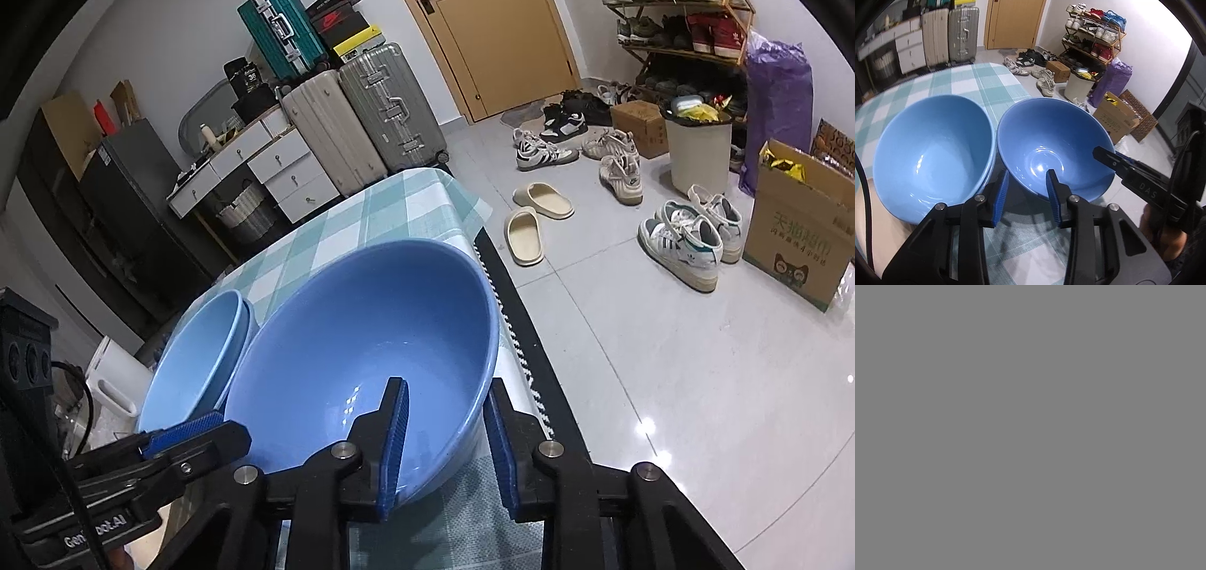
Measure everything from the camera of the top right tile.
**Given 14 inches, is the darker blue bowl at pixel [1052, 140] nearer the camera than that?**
Yes

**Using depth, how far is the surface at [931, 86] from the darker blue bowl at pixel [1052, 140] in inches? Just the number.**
17.7

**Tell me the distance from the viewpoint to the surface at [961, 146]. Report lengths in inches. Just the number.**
8.2

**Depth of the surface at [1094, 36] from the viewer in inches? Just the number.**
45.5

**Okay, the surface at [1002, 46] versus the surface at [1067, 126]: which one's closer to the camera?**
surface at [1067, 126]

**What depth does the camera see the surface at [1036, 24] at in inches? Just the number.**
86.0

